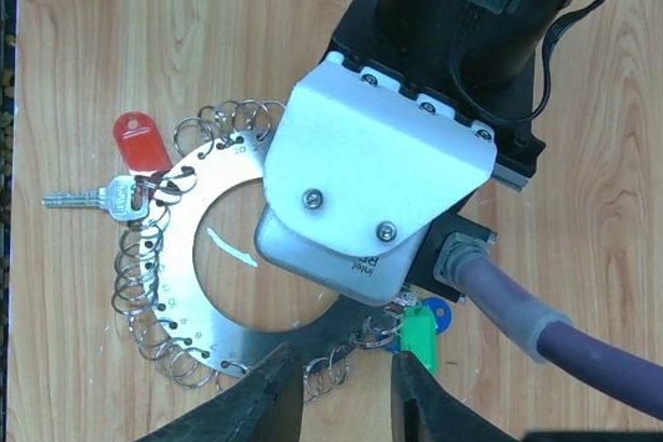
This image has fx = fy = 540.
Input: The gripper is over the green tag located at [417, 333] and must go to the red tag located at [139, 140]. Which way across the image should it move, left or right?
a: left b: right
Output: a: left
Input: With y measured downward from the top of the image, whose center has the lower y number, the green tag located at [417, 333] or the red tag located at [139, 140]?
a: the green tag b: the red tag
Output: b: the red tag
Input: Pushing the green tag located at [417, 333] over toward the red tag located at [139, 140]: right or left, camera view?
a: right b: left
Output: b: left
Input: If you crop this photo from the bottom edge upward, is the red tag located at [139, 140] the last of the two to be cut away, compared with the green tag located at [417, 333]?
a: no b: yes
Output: b: yes
